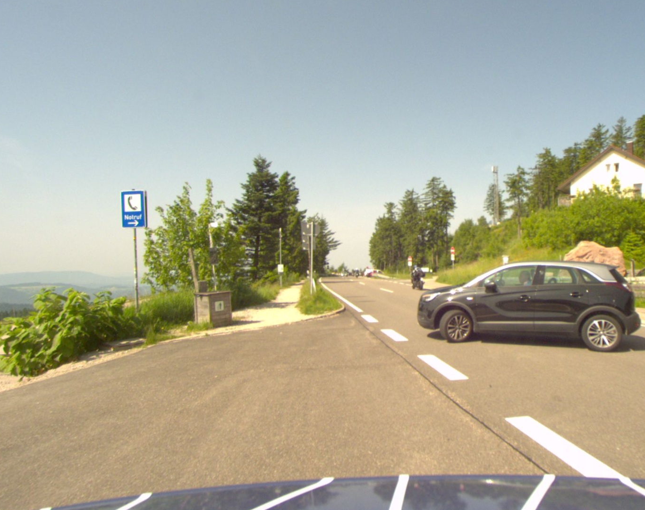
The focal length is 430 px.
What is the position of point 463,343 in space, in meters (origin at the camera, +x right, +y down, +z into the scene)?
(2.71, 1.69, 7.82)

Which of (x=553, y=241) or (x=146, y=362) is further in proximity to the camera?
(x=553, y=241)

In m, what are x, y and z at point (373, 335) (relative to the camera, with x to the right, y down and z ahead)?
(1.23, 1.85, 9.73)

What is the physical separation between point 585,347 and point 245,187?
34.3 metres

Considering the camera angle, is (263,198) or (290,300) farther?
(263,198)

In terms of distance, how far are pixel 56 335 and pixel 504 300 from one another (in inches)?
345

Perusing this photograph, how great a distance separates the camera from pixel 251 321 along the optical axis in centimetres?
1352

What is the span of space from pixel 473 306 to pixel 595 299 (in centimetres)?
213

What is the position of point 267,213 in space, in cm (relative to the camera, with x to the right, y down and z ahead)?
(-427, -351, 3825)

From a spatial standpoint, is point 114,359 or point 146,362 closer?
point 146,362

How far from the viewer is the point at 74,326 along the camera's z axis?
9.10 metres

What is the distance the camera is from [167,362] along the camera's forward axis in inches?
329

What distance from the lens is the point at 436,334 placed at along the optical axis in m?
9.63

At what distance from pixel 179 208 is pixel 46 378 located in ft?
27.7

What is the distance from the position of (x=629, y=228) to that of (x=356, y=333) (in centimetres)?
3359

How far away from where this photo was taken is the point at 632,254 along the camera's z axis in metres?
26.2

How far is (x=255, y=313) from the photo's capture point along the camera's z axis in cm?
1577

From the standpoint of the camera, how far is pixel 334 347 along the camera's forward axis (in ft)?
28.1

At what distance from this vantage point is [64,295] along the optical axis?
35.0ft

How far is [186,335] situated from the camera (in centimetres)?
1180

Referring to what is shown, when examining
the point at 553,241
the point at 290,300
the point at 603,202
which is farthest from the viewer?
the point at 553,241

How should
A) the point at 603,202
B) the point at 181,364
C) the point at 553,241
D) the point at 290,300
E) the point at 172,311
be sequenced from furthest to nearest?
the point at 553,241 → the point at 603,202 → the point at 290,300 → the point at 172,311 → the point at 181,364

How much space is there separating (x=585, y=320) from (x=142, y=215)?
32.9 feet
